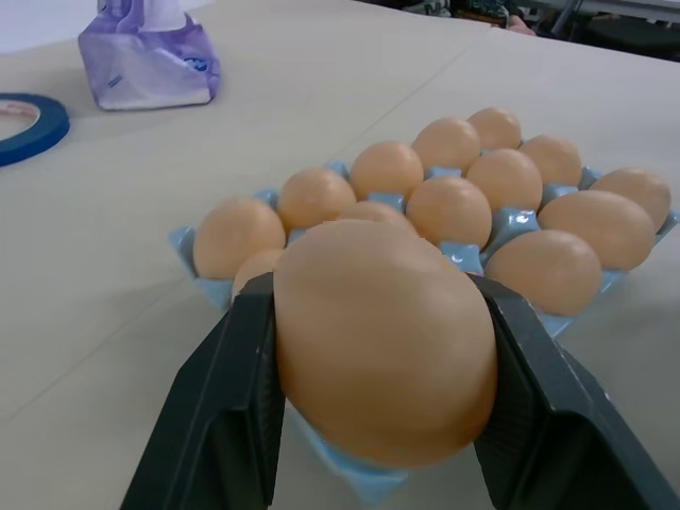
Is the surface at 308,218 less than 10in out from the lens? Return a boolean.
True
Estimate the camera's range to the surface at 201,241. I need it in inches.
~7.0in
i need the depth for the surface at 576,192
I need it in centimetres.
~20.6cm
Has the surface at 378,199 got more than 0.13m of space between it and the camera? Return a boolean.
True
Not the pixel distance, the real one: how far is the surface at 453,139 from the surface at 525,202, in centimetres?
~5.1cm
